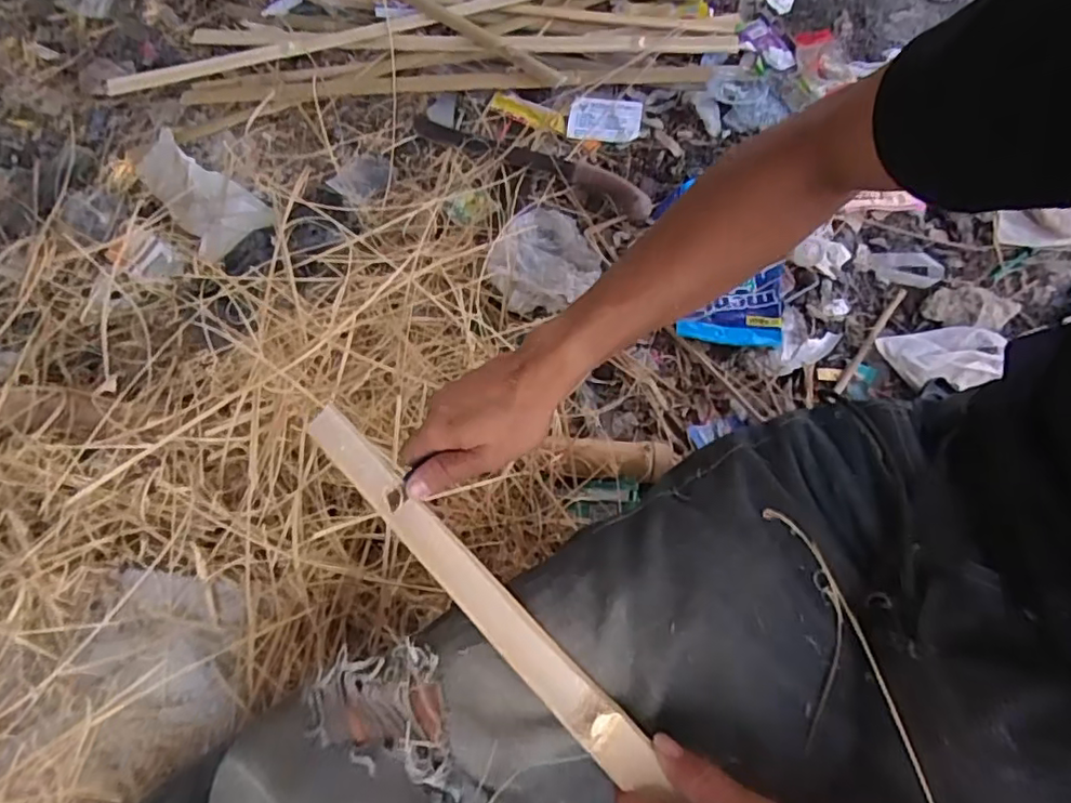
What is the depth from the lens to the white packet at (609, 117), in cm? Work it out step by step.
Edges: (567, 118), (641, 124)
Actual size parallel to the image plane: about 11.4 cm
Size in the image = sqrt((641 - 567)^2 + (124 - 118)^2) = 74 px
Focal length: about 640 px
Distance from the camera = focal length * actual size / size in the image = 640 * 11.4 / 74 = 98.6 cm
